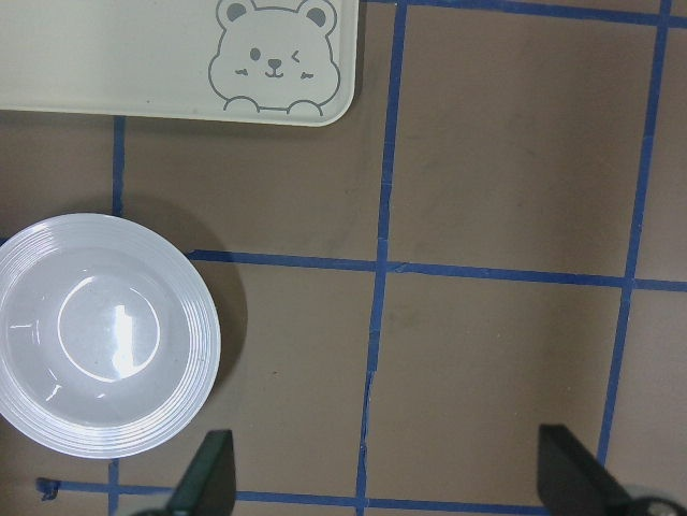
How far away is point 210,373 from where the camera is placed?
0.452 meters

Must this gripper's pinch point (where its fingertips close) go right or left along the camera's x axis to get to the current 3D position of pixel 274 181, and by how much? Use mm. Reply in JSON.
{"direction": "left", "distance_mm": 77}

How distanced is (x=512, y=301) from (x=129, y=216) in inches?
14.46

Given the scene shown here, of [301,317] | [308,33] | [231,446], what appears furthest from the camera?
[301,317]

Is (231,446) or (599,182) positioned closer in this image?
(231,446)

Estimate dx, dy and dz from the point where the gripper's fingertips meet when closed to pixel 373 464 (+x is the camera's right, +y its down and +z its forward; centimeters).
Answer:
(1.5, 14.8, 33.6)

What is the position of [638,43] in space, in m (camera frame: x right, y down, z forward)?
(0.263, -0.193, 0.446)

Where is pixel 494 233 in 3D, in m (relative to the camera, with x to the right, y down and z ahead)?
(0.139, -0.023, 0.467)

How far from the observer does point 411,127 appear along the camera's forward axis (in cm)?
45.3

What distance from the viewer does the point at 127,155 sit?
451 mm

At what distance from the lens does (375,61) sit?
44.4 centimetres

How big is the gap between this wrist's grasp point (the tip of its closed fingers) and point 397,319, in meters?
0.319

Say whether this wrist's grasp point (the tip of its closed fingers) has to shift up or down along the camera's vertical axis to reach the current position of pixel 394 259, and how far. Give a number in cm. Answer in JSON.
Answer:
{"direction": "up", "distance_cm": 5.6}

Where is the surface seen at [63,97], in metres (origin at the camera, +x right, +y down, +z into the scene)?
(-0.249, -0.142, 0.440)

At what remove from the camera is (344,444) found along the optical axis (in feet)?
1.617

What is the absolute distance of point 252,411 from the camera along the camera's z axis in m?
0.487

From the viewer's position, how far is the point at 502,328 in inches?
18.90

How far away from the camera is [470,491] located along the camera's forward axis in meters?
0.502

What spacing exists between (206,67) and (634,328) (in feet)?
1.537

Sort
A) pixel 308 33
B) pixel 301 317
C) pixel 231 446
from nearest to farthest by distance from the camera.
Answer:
pixel 231 446 → pixel 308 33 → pixel 301 317

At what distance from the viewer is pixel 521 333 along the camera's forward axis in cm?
48.1

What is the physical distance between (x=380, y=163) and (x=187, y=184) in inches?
6.98

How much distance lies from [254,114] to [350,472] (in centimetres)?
35.5

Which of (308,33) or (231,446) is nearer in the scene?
(231,446)

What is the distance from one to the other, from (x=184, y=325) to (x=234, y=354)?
0.057 meters

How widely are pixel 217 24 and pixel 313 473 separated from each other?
1.409 feet
